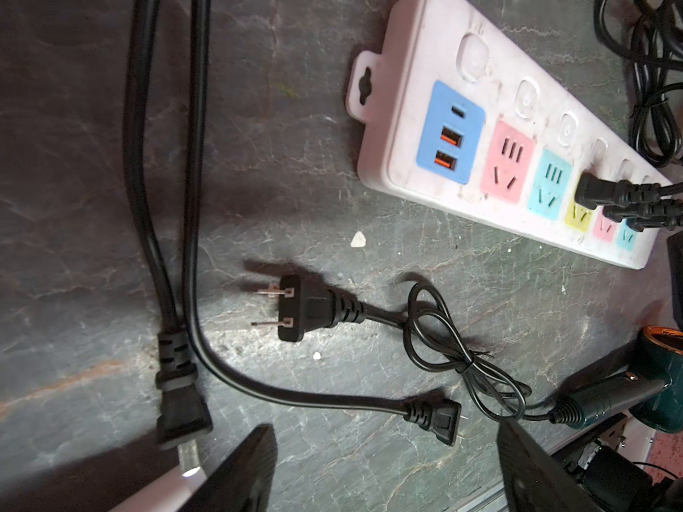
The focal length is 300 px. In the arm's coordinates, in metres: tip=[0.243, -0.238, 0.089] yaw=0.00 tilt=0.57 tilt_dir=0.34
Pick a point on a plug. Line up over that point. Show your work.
Plug: at (313, 306)
Where the gripper would land: (310, 329)
Offset right in the image ≈ -0.002 m
Offset up in the image ≈ 0.019 m
Image right, in the arm's axes = (cos(yaw), sin(yaw)) = (cos(0.00), sin(0.00)) = (1.000, 0.000)
Image up, in the arm's axes = (-sin(yaw), cos(yaw)) = (0.000, 1.000)
Move = offset right × image right + offset up × image up = -0.002 × (1.000, 0.000) + 0.019 × (0.000, 1.000) = (-0.002, 0.019) m
Goal = tip + move = (0.243, -0.238) + (-0.002, 0.019) = (0.241, -0.219) m
Distance to move = √((-0.002)² + 0.019²) = 0.019 m
Lined up before the move (within 0.02 m)? 0.019 < 0.02, so yes
